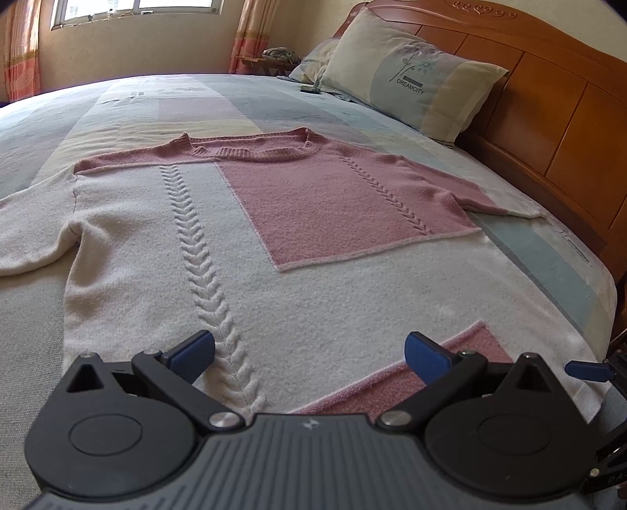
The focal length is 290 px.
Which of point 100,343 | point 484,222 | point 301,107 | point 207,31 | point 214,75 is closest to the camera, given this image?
point 100,343

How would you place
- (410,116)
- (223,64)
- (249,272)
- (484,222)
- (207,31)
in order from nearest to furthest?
(249,272) → (484,222) → (410,116) → (207,31) → (223,64)

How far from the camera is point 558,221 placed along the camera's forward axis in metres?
0.578

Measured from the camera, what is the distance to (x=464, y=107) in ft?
2.304

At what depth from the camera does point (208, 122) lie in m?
0.444

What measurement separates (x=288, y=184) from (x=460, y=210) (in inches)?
8.98

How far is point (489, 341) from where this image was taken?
200 mm

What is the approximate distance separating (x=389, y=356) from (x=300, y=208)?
16.8 cm

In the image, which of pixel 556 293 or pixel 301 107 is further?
pixel 301 107

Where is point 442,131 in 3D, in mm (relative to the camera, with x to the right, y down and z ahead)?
(406, -409, 765)

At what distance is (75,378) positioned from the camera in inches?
2.48

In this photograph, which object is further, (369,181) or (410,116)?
(410,116)

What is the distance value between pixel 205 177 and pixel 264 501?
1.007 feet

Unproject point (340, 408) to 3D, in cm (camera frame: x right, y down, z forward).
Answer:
(1.6, 7.5, 13.9)

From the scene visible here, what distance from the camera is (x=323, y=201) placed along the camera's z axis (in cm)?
30.2

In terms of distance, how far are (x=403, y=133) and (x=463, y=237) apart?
510 mm

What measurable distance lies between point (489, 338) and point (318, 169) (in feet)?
0.918

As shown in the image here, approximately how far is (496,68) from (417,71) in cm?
26.8

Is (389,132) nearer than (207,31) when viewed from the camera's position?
Yes

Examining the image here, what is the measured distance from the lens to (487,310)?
228 millimetres

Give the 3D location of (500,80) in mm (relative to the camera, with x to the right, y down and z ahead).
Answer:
(647, -626, 685)

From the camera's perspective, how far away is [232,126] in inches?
17.44

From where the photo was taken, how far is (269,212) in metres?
0.264
